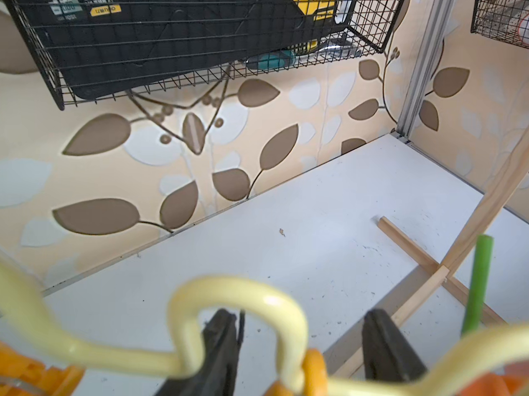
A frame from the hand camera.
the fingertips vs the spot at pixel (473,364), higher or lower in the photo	higher
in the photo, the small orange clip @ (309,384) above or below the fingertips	below
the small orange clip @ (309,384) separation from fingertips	2.5 centimeters
